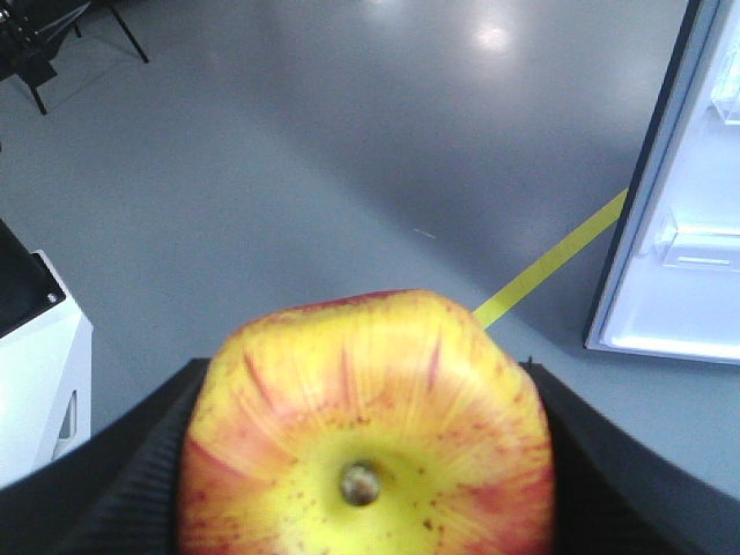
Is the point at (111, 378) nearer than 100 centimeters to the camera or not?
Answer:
no
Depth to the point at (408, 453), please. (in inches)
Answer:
The depth is 3.5 inches.
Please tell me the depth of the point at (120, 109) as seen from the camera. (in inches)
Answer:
Maybe 87.2 inches.
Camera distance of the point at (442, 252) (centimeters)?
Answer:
Depth: 155.3 centimeters.
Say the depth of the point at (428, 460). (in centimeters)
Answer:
I'd say 8.8 centimeters.
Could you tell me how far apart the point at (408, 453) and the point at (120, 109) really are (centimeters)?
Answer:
Around 241.1 centimeters, point to point.
